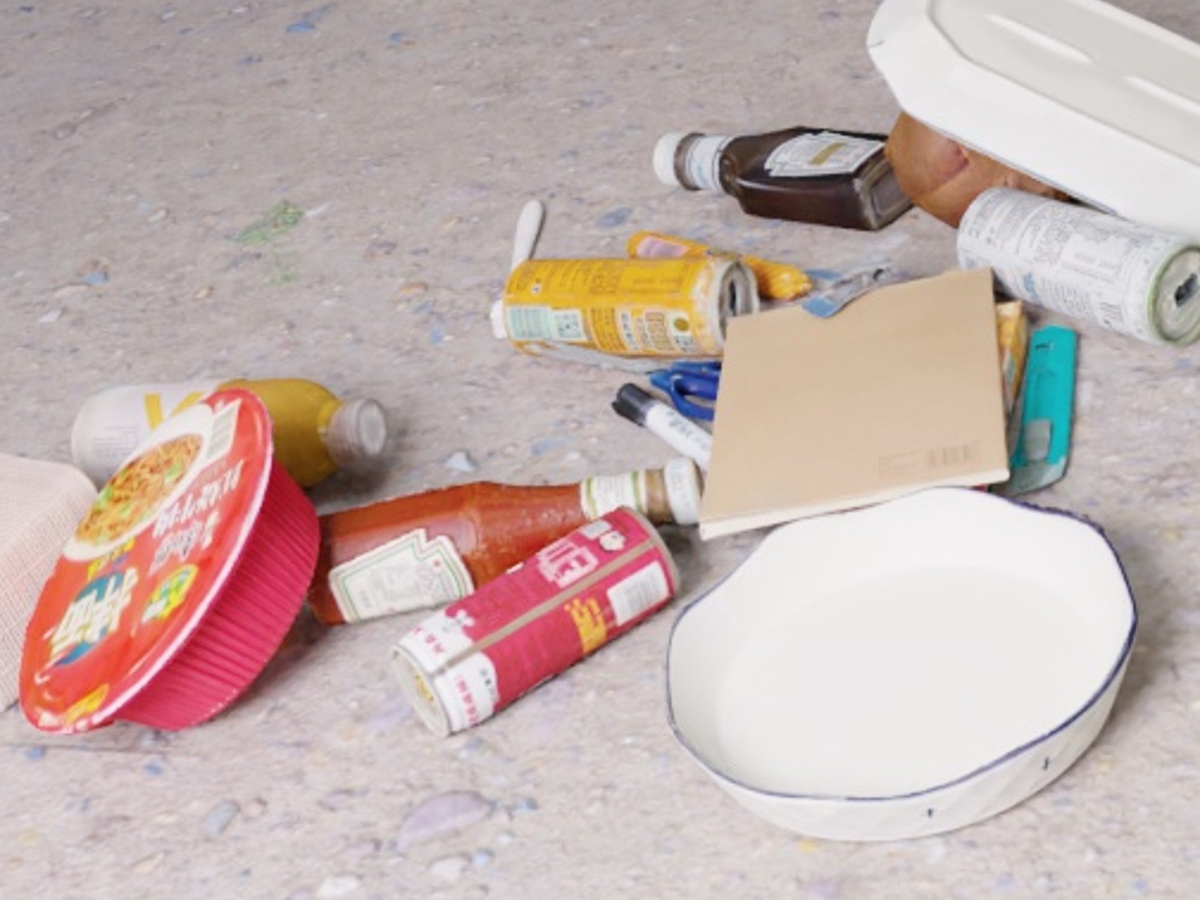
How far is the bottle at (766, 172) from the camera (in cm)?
139.9
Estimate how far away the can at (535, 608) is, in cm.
102.7
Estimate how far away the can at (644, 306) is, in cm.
127.3
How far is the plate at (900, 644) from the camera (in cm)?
93.4
